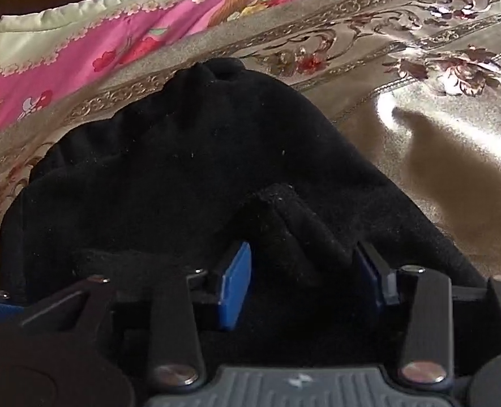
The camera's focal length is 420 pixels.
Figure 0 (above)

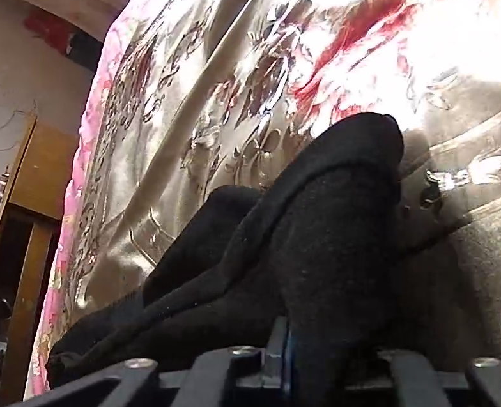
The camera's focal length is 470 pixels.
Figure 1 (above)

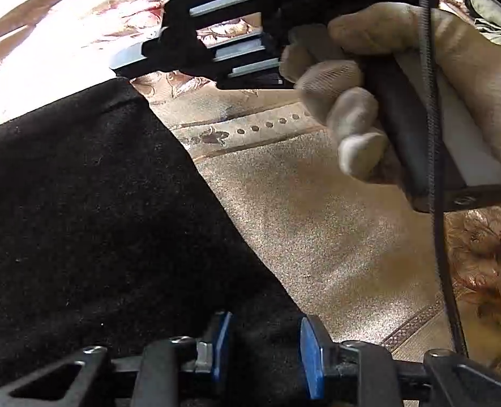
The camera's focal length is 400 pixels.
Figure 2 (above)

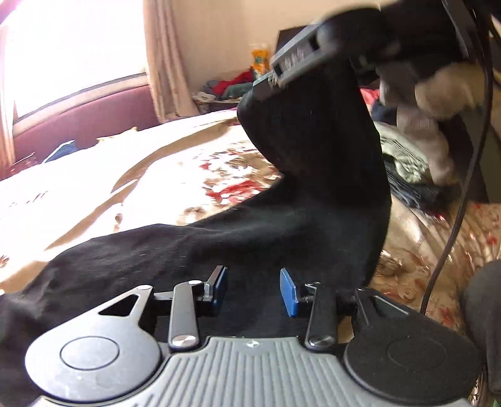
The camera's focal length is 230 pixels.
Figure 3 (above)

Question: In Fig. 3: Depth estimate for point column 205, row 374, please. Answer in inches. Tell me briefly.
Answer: 1.8 in from the camera.

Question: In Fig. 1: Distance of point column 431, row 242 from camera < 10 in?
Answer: Yes

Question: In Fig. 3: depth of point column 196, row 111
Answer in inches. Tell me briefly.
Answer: Its depth is about 72.8 in.

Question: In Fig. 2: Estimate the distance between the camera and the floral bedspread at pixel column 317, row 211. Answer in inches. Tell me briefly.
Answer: Roughly 8.4 in.

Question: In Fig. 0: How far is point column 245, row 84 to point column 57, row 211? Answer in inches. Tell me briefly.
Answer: Roughly 5.3 in in a straight line.

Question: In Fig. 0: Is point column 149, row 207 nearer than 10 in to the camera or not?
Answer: Yes

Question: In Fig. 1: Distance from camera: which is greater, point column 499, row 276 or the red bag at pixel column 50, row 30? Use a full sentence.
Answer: I'd go with the red bag at pixel column 50, row 30.

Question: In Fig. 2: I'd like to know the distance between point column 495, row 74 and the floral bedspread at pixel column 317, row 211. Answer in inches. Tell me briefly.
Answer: Close to 4.6 in.

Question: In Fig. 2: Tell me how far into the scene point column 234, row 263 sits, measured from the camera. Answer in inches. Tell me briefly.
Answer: 6.9 in.

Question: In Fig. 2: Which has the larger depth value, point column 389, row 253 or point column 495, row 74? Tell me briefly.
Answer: The more distant is point column 389, row 253.

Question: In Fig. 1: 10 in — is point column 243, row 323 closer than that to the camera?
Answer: Yes

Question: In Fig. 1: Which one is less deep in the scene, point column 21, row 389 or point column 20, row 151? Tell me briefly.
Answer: Point column 21, row 389 is nearer the lens.

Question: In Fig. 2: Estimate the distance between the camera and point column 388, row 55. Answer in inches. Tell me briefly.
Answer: Looks like 6.1 in.

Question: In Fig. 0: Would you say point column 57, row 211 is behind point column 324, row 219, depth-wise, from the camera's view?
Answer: Yes

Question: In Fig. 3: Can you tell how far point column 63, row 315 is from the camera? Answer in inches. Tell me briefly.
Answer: Its depth is about 5.8 in.

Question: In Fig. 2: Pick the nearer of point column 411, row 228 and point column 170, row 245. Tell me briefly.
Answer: Looks like point column 170, row 245.

